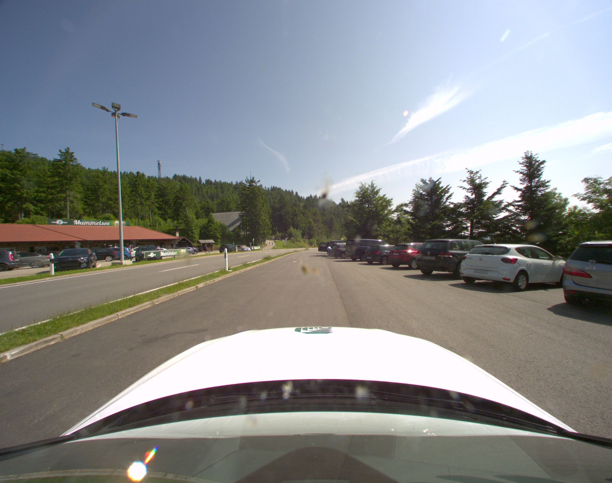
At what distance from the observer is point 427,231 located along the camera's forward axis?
2098cm

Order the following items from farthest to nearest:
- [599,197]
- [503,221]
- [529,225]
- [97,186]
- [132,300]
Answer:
1. [97,186]
2. [503,221]
3. [529,225]
4. [599,197]
5. [132,300]

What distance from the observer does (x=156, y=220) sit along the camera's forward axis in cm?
5964

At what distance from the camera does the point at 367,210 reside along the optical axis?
2841 cm

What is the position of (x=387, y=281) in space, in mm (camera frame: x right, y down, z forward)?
(2975, 1562, 8832)

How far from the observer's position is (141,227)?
193 ft

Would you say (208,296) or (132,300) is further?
(208,296)

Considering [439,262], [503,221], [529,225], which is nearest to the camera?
[439,262]

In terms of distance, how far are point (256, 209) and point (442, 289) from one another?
221ft

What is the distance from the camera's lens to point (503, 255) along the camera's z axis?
7.31 m

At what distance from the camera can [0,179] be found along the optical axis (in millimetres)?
51021

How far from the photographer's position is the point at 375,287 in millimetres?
7611

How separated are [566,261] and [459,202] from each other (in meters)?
18.0

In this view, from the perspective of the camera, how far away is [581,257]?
18.5 feet

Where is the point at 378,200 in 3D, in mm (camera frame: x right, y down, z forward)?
(8426, -4880, 28436)

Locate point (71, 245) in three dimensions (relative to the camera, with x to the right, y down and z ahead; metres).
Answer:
(-41.39, 0.87, 39.66)

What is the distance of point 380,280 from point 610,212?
10185 millimetres

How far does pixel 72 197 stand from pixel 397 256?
91419 mm

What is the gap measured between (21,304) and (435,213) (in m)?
23.9

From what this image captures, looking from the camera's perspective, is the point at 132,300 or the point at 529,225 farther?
the point at 529,225

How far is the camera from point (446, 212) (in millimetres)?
20473

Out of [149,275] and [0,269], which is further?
[0,269]

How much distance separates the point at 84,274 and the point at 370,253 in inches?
670
